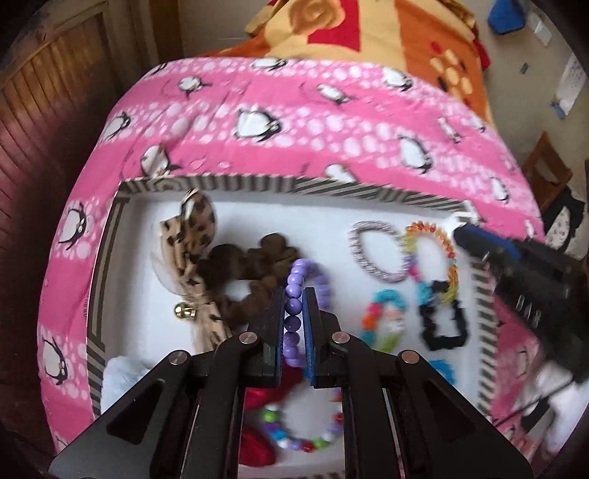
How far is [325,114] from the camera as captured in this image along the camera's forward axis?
0.232 meters

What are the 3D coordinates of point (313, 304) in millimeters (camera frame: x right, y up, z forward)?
(10, -28, 99)

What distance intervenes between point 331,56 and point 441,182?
0.806 ft

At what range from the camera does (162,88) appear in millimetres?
220

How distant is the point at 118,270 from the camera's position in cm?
14.1

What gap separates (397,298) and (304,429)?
0.126 meters

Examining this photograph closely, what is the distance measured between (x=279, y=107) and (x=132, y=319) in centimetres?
26.0

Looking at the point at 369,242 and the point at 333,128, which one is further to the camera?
the point at 333,128

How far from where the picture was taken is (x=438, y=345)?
0.153m

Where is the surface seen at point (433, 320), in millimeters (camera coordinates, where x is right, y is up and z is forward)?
(129, -71, 168)

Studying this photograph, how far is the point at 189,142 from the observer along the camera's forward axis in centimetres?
20.4

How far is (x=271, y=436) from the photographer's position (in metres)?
0.115

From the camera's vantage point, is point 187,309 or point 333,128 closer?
point 187,309

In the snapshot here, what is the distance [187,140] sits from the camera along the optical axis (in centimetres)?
20.3

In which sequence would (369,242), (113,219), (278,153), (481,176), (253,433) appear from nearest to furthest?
(253,433), (113,219), (369,242), (278,153), (481,176)

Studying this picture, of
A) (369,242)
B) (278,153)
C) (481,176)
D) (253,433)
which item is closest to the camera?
(253,433)

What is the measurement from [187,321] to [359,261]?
14.2 centimetres

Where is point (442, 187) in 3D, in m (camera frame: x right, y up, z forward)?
(0.188, 0.067, 0.232)

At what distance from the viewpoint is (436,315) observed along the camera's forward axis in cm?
17.0

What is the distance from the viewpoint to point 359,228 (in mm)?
189

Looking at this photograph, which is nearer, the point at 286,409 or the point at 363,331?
the point at 286,409

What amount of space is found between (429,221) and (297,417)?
0.218 meters

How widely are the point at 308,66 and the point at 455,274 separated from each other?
32.2 centimetres
